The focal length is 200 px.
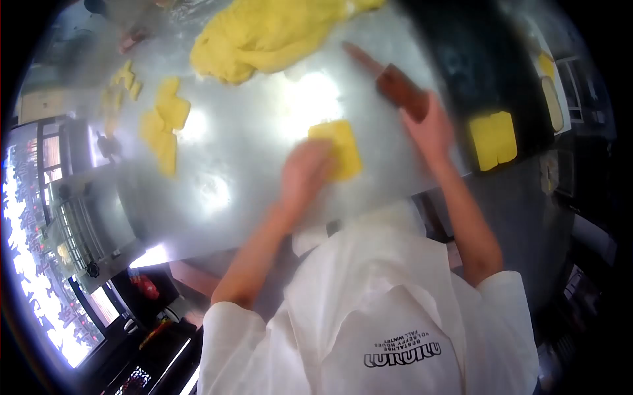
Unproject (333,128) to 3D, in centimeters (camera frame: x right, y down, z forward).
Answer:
(4.4, -13.8, 42.4)

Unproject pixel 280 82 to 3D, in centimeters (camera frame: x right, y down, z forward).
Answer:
(-7.7, -26.1, 42.7)

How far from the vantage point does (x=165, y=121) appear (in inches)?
19.01

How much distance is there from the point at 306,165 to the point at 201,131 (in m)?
0.368

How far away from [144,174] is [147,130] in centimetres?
15.8

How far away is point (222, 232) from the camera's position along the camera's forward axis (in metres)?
0.605

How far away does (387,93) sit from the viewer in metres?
0.364

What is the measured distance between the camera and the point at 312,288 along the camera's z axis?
8.58 inches

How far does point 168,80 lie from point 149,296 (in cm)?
299.5

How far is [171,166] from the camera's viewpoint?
1.727ft

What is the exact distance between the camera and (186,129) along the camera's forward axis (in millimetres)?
498

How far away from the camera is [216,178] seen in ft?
1.698

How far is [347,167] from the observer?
45.2cm

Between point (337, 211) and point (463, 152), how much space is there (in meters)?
0.352

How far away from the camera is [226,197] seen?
534 millimetres

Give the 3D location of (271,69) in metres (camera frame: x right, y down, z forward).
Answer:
(-0.097, -0.287, 0.407)
